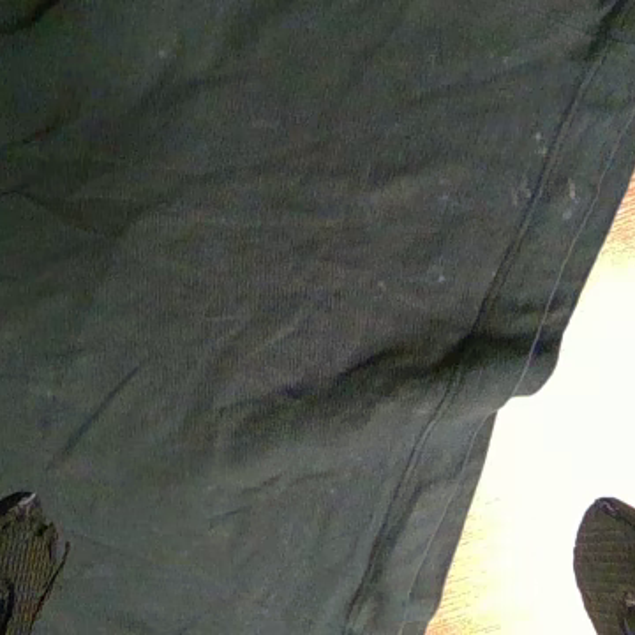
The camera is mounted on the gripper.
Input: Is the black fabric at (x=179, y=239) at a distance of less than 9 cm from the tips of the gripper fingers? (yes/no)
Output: No
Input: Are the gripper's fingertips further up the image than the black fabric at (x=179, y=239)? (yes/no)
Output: No
